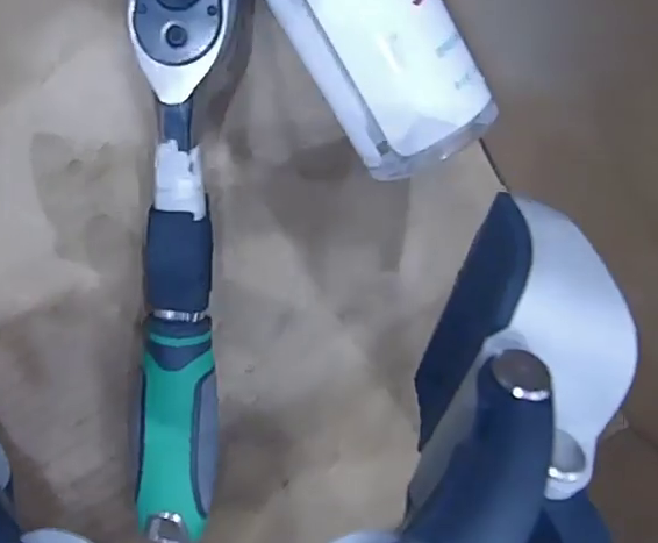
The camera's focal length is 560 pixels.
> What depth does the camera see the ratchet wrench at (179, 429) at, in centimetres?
17.5 centimetres
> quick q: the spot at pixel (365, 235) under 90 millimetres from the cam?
No
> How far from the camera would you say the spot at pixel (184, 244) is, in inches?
6.3 inches
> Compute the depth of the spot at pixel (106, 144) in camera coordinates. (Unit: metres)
0.171 metres
